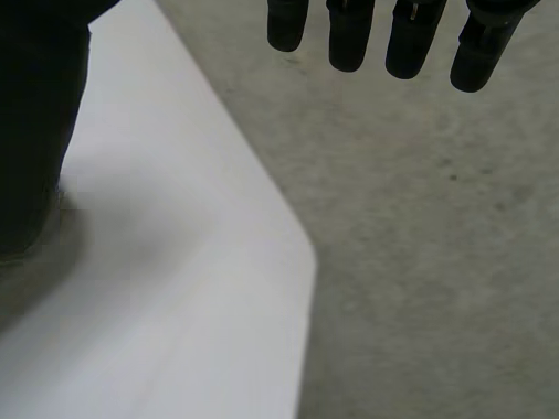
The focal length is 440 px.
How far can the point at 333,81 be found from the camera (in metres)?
0.55

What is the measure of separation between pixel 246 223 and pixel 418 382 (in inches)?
17.39

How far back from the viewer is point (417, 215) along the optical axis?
0.59 metres

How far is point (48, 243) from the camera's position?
21.3 centimetres

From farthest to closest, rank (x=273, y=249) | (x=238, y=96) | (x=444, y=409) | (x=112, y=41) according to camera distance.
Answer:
(x=444, y=409) → (x=238, y=96) → (x=273, y=249) → (x=112, y=41)

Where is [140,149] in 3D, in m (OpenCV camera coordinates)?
(-0.107, -0.046, 0.335)

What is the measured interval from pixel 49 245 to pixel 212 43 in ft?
1.34

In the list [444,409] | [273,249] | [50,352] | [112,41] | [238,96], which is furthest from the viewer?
[444,409]

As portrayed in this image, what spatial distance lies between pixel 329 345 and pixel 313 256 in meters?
0.18

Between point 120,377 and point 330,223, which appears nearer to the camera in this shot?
point 120,377

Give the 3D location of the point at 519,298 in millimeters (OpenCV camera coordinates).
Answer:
(339, 126, 615)

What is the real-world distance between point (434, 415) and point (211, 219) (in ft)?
1.86

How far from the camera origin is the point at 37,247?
206 mm

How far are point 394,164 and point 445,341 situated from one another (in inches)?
11.42

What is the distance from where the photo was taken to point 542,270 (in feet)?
1.95

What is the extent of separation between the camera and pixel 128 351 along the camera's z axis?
0.737 feet

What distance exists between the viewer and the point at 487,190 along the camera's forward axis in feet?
1.86

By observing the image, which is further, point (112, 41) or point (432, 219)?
point (432, 219)

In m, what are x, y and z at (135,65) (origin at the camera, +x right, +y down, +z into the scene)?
(-0.132, -0.132, 0.399)

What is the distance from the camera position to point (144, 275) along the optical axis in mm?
264

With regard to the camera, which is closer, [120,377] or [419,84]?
[120,377]

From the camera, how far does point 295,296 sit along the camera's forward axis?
0.47 m
